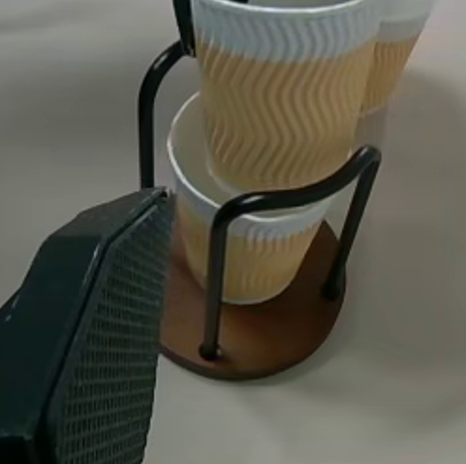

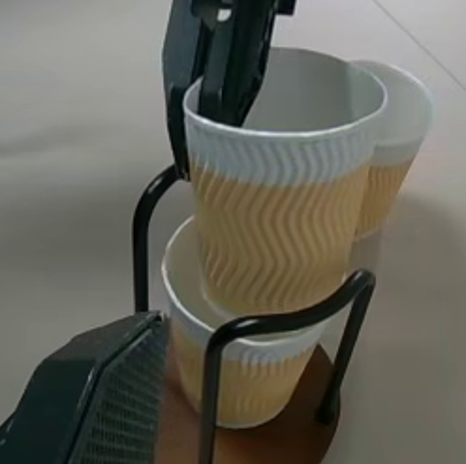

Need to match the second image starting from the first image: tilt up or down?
up
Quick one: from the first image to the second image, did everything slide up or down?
down
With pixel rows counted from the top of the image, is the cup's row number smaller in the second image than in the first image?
no
